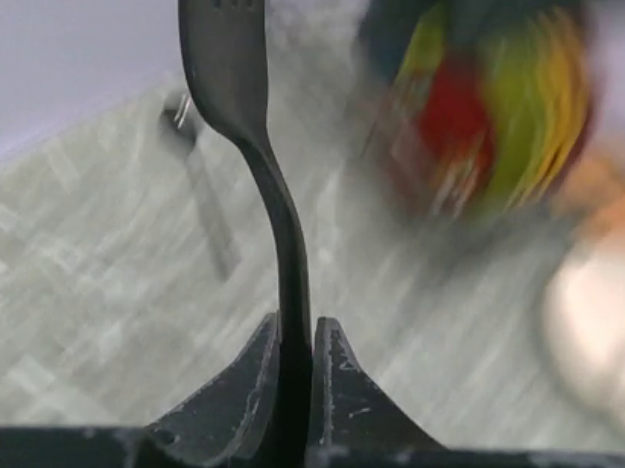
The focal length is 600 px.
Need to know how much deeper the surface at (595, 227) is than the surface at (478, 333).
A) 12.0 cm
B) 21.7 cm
A)
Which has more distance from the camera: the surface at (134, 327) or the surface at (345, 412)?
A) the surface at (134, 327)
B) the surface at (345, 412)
A)
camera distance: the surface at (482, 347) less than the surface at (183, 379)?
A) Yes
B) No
B)
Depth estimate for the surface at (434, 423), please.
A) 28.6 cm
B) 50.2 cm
B)
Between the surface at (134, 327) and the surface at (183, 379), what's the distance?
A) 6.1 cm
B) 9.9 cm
A)
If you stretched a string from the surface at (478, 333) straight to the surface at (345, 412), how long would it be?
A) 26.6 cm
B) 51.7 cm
B)
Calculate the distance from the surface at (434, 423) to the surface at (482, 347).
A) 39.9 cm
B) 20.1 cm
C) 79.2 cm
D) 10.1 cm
D)
